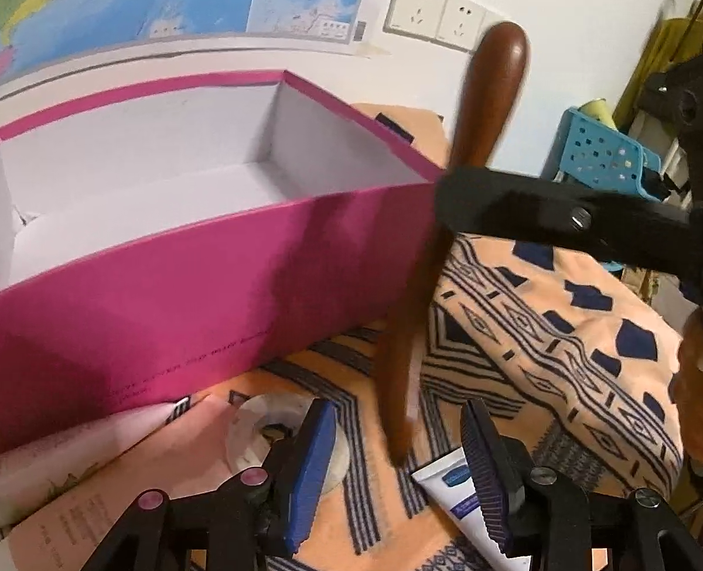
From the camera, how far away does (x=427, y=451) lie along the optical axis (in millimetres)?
176

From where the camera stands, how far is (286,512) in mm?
69

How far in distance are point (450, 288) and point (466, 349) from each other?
0.063 meters

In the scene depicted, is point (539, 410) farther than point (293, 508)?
Yes

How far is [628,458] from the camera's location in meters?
0.176

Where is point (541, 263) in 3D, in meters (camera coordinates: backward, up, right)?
(-0.341, 0.026, 0.197)

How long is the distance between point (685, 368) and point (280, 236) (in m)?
0.181

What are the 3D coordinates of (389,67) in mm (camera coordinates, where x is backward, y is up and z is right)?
(-427, 298, 41)

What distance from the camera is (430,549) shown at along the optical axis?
0.442ft

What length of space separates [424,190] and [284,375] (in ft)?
0.415

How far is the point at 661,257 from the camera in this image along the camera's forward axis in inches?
2.35

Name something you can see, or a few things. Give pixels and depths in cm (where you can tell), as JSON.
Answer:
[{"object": "pink box", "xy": [163, 308], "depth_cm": 12.9}, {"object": "white tape roll", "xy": [255, 431], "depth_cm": 15.9}, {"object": "spoon", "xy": [490, 99], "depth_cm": 8.4}, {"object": "patterned orange cloth", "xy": [543, 372], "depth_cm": 23.0}, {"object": "white-and-blue tube", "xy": [467, 495]}]

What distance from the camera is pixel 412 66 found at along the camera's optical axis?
17.31 inches

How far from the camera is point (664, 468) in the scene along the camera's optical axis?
16.8 centimetres

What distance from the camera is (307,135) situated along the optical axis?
0.997 ft

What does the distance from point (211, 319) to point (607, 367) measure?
0.962ft

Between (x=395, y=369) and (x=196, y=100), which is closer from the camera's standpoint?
(x=395, y=369)
